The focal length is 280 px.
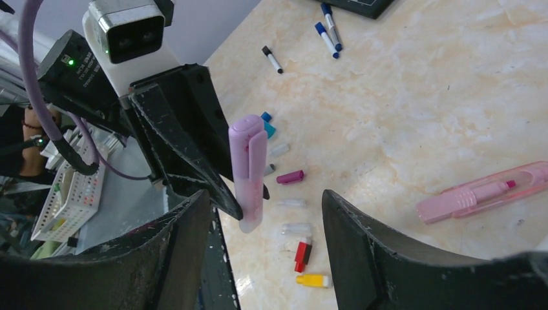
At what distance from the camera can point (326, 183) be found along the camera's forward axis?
1.181ft

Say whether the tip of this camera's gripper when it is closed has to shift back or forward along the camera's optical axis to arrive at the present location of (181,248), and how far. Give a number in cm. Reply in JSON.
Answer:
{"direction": "back", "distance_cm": 5.2}

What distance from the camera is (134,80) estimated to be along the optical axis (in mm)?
220

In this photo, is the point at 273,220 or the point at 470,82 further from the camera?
the point at 273,220

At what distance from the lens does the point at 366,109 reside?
37.1 cm

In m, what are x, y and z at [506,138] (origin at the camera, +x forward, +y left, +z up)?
(0.256, -0.215, 0.017)

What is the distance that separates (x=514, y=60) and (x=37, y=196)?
3725 millimetres

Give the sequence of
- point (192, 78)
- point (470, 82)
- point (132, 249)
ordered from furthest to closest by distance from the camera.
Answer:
point (470, 82), point (192, 78), point (132, 249)

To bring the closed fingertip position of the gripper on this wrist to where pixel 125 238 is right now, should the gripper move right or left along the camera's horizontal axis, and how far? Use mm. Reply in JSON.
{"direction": "left", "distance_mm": 41}

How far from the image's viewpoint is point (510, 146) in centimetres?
25.1

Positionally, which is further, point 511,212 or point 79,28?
point 79,28

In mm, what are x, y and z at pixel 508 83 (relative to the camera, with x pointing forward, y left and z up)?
(275, -233, 73)

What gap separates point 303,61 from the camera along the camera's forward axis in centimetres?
50.2

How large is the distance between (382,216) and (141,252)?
274 mm

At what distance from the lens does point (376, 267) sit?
2.96 inches

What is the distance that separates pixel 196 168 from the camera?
0.21 m

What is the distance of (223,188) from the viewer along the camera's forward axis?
0.21m

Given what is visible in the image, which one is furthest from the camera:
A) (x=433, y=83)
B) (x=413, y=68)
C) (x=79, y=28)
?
(x=79, y=28)

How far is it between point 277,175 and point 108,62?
0.27m

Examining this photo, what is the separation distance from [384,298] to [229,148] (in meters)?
0.18

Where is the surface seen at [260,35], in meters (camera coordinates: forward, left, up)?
(0.650, 0.033, 0.284)

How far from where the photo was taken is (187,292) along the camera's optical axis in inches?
4.19

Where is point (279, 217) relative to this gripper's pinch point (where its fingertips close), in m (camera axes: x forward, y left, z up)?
(0.234, -0.011, -0.063)

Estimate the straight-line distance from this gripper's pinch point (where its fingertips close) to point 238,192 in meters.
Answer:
0.06

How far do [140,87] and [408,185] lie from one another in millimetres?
270

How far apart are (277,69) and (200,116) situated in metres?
0.32
